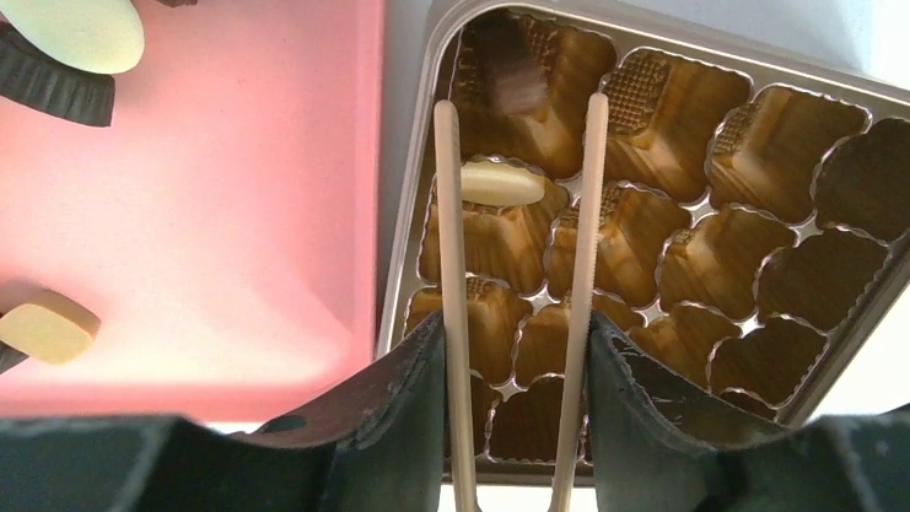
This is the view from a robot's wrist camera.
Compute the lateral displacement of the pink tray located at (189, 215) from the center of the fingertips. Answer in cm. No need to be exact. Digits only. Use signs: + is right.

-12

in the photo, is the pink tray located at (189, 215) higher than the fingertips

yes

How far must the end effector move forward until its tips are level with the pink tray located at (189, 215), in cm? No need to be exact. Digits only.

5

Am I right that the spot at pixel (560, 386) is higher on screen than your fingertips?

no

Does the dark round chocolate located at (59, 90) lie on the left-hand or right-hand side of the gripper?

left

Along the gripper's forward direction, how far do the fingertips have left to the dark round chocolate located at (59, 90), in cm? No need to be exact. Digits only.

5

